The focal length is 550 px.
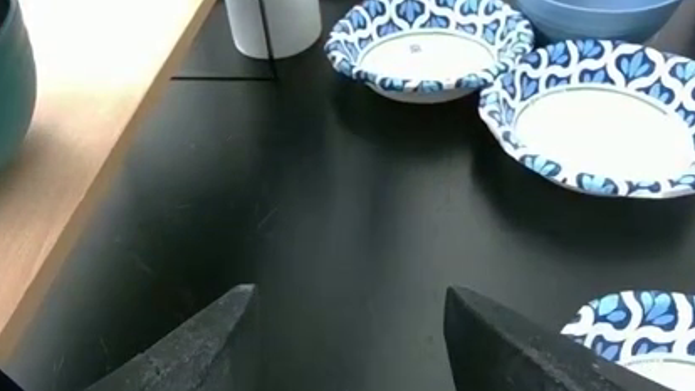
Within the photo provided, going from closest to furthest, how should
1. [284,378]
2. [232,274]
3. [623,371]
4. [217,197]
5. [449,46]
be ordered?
[623,371] → [284,378] → [232,274] → [217,197] → [449,46]

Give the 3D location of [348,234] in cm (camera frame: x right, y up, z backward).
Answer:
(0.0, -3.0, -41.6)

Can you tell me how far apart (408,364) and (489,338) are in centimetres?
26.8

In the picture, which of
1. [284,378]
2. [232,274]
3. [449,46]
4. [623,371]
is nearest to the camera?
[623,371]

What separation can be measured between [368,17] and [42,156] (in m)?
0.386

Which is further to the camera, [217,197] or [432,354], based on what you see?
[217,197]

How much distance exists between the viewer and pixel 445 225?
41.7 centimetres

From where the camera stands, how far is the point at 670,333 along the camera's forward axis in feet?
1.034

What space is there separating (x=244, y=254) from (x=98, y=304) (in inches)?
4.44

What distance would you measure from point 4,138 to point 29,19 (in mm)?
181

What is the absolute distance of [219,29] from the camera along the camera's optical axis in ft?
2.081

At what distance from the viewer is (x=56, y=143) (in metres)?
0.275

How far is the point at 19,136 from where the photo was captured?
24.9 centimetres

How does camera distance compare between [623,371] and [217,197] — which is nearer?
[623,371]

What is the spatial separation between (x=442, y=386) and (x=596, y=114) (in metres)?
0.280

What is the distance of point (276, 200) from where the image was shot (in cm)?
44.4

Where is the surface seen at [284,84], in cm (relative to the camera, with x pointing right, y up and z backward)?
(-6.5, 11.2, -55.1)

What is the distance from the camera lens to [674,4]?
474 millimetres

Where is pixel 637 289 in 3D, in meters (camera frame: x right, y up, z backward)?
(0.190, -0.062, -0.370)

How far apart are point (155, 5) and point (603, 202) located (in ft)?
1.171

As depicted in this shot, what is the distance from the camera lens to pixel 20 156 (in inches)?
10.58

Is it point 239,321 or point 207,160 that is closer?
point 239,321

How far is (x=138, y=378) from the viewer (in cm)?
6.4
